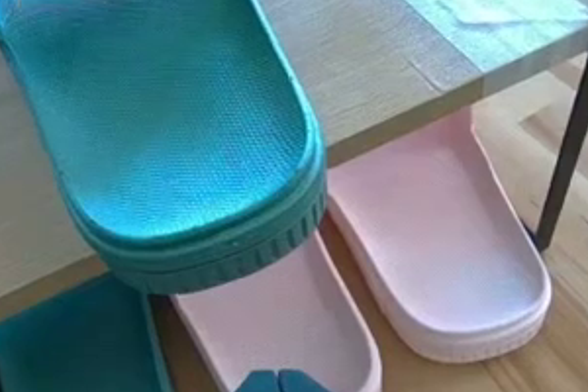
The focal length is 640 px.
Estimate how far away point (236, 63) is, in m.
0.209
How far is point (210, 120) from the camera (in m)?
0.197
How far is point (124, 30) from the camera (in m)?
0.232
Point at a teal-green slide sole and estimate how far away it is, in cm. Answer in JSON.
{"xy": [120, 12], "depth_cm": 23.7}
